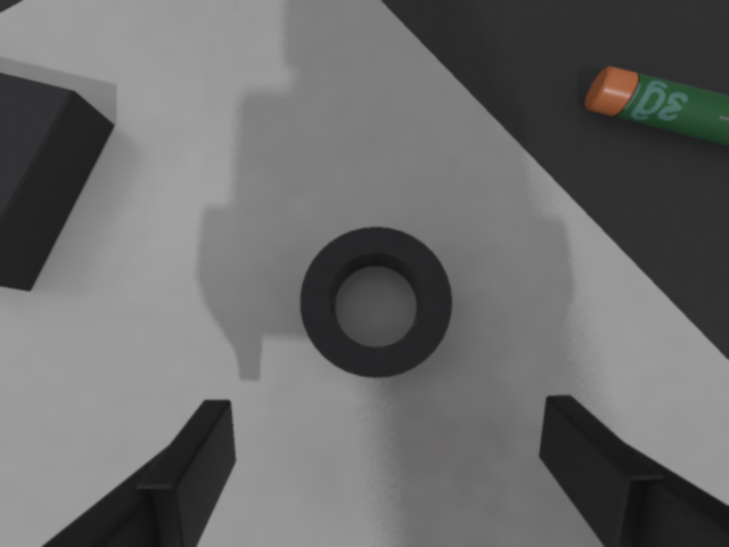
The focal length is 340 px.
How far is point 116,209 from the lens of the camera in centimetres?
14.6

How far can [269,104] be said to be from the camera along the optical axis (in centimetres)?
15.5

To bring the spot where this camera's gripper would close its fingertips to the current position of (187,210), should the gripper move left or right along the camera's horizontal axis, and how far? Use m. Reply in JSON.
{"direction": "left", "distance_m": 0.084}

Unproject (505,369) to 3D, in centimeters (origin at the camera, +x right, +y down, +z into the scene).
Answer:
(5.2, 3.6, 12.5)

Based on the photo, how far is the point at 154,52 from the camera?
0.538 ft

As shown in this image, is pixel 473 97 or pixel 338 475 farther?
pixel 473 97

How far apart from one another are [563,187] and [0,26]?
0.935ft

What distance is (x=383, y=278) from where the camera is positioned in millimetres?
135

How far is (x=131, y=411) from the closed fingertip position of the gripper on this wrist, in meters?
0.099

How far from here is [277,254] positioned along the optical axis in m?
0.139

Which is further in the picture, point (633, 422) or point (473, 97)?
point (473, 97)

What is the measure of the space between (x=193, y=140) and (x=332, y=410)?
0.432 ft

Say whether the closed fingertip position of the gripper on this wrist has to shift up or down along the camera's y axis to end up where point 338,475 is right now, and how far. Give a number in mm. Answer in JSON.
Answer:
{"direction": "down", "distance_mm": 26}

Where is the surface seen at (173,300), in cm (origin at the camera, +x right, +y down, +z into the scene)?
(-7.7, 1.1, 13.6)

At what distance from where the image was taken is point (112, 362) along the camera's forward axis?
0.131 m

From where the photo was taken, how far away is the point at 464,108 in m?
0.151

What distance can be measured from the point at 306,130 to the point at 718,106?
6.43 inches

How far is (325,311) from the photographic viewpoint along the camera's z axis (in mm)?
113

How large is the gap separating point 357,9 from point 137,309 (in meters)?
0.172

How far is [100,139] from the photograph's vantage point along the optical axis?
150 mm

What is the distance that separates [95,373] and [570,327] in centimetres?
18.4

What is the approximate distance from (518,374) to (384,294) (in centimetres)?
5.8

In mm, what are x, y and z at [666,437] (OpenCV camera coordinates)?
(106, 58, 118)

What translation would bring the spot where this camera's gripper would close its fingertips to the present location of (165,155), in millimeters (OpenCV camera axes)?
(-97, -99, 51)
